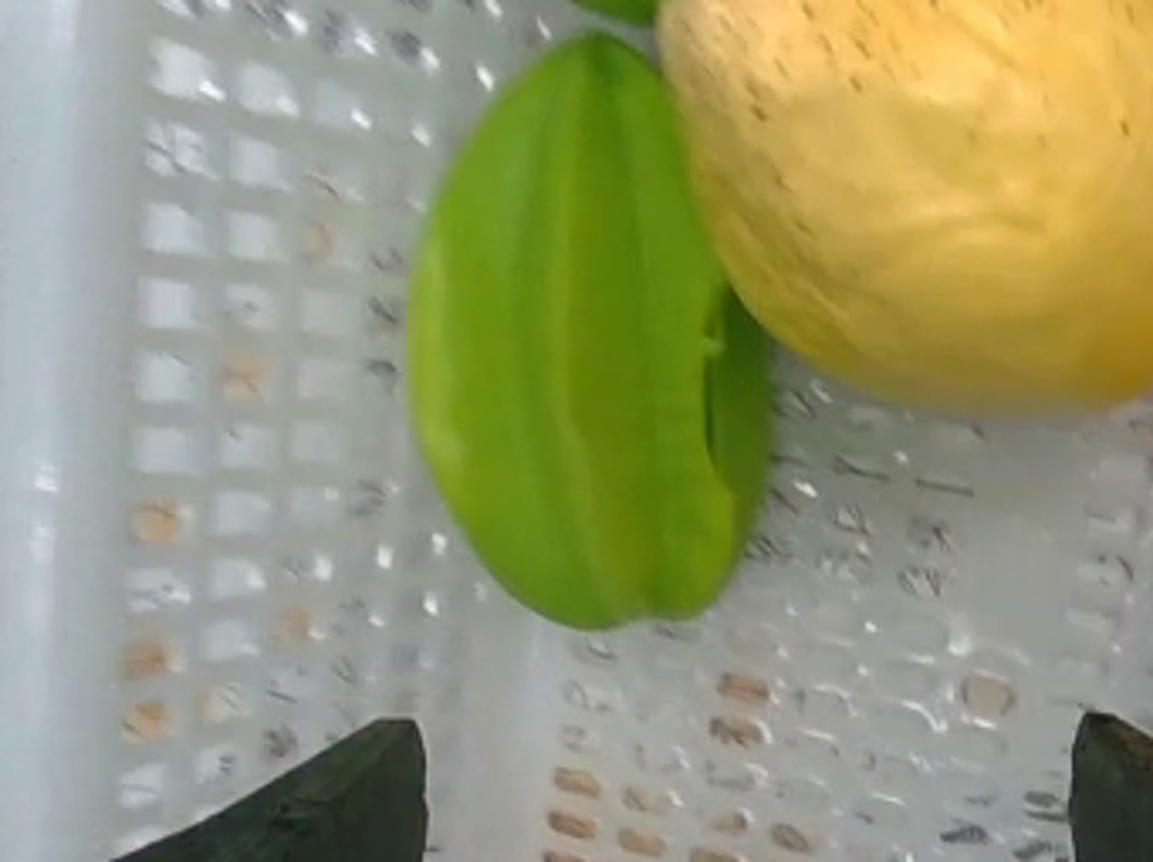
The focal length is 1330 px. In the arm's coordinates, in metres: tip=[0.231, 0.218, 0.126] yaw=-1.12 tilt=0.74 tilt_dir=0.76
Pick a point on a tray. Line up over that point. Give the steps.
Tray: pixel (218, 194)
Spot straight below the gripper: (906, 590)
Offset right in the image ~ -0.092 m
Offset up in the image ~ 0.068 m
Image right, in the arm's axes = (cos(yaw), sin(yaw)) = (cos(-1.12), sin(-1.12)) = (0.436, -0.900)
Image up, in the arm's axes = (-sin(yaw), cos(yaw)) = (0.900, 0.436)
Move = offset right * image right + offset up * image up = -0.092 * (0.436, -0.900) + 0.068 * (0.900, 0.436) = (0.021, 0.112) m
Target = tip + move = (0.231, 0.218) + (0.021, 0.112) = (0.252, 0.330) m
Distance to move = sqrt(0.021**2 + 0.112**2) = 0.114 m
Lined up to begin with (within 0.02 m)? 0.114 >= 0.02, so no
